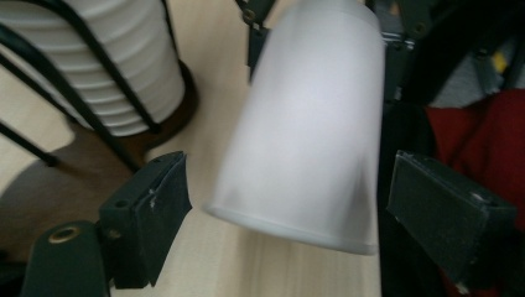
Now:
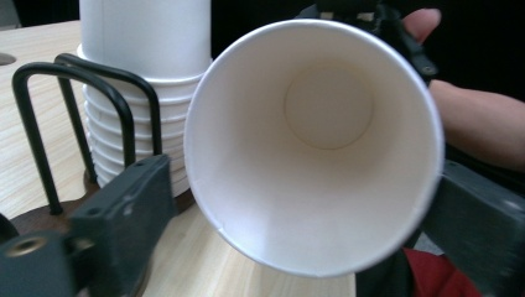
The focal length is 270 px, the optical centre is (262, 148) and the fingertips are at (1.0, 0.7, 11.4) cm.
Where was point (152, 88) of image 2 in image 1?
[64, 2]
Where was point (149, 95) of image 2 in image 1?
[61, 14]
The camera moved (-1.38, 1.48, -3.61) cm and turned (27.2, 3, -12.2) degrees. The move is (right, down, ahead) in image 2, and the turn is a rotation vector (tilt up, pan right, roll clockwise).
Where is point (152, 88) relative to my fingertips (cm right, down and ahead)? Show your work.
Match in image 1: (64, 2)
Lens distortion: small
Corrected for the turn = (64, 2) rotated by (-27.2, -3, 12.2) degrees = (93, 105)
Parallax in x = 93 - 152 = -59 px
Pixels from centre = 93 - 262 = -169 px
Depth = (focal length * move right - pixels from centre * move ahead) / parallax = (270 * (-1.38) - (-169) * (-3.61)) / (-59) = (-372.6 - 610.09) / (-59) = -982.69 / (-59) = 16.7 cm
Right of the camera = (x - centre x) * depth / focal length = (152 - 262) * 16.7 / 270 = -6.8 cm
Down from the camera = (y - centre y) * depth / focal length = (88 - 148) * 16.7 / 270 = -3.7 cm
Offset = (right, down, depth) - fingertips = (-6.8, -3.7, 16.7) - (1.0, 0.7, 11.4) = (-7.8, -4.4, 5.3) cm
Between the fingers? no
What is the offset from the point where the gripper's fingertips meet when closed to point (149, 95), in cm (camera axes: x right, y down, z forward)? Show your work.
Match in image 1: (61, 14)
Lens distortion: small
Corrected for the turn = (61, 14) rotated by (-27.2, -3, 12.2) degrees = (85, 113)
Parallax in x = 85 - 149 = -64 px
Pixels from centre = 85 - 262 = -177 px
Depth = (focal length * move right - pixels from centre * move ahead) / parallax = (270 * (-1.38) - (-177) * (-3.61)) / (-64) = (-372.6 - 638.97) / (-64) = -1011.57 / (-64) = 15.8 cm
Right of the camera = (x - centre x) * depth / focal length = (149 - 262) * 15.8 / 270 = -6.6 cm
Down from the camera = (y - centre y) * depth / focal length = (95 - 148) * 15.8 / 270 = -3.1 cm
Offset = (right, down, depth) - fingertips = (-6.6, -3.1, 15.8) - (1.0, 0.7, 11.4) = (-7.6, -3.8, 4.4) cm
Between the fingers? no
